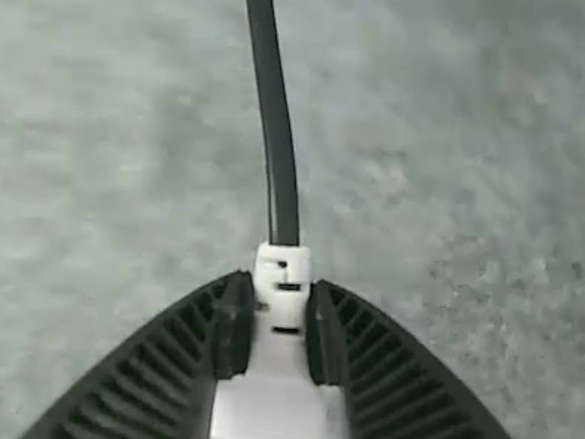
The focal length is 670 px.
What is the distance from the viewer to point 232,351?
114 mm

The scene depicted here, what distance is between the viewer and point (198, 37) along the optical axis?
0.221 meters

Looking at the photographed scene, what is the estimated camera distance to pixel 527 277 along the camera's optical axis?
0.765ft

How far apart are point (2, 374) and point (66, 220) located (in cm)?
6.0

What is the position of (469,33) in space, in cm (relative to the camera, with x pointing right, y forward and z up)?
(5.9, 21.8, 6.2)

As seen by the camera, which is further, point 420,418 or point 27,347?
point 27,347

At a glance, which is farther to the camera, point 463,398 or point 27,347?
point 27,347

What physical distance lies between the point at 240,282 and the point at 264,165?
10.6 cm

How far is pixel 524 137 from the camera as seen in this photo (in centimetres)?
22.4

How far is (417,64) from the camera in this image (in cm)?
22.1

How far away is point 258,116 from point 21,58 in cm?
7.9

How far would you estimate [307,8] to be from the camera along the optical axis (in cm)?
21.8

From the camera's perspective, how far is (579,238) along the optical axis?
9.07 inches

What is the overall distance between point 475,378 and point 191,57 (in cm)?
15.0

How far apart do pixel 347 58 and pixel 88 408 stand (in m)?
0.157

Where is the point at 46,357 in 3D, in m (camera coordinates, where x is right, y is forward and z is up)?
(-0.086, 0.242, -0.048)

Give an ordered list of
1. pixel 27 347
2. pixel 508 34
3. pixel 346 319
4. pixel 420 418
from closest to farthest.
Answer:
pixel 420 418 → pixel 346 319 → pixel 508 34 → pixel 27 347

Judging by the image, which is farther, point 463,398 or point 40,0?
point 40,0

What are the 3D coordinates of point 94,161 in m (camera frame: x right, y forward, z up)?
(-0.066, 0.229, 0.020)

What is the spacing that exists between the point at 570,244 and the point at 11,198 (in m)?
0.193

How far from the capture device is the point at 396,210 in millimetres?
230

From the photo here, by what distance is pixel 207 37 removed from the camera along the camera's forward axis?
221 mm

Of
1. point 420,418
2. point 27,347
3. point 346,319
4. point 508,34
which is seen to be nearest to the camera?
point 420,418
